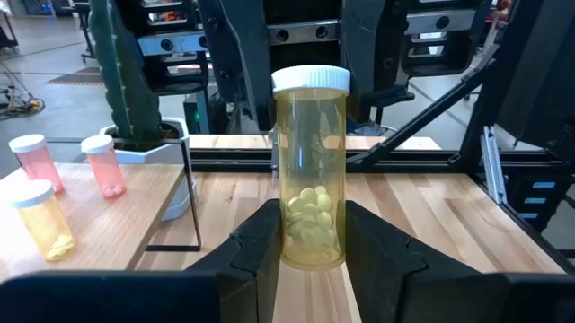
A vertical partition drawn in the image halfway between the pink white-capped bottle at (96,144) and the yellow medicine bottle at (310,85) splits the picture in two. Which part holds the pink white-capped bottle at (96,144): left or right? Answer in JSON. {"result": "left"}
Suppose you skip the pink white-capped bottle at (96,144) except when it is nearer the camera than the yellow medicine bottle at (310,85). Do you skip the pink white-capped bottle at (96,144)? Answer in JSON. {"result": "yes"}
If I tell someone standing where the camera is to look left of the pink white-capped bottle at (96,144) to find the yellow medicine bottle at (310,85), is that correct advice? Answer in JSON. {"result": "no"}
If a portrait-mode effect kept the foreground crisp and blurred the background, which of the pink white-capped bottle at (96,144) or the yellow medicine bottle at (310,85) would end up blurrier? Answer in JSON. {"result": "the pink white-capped bottle"}
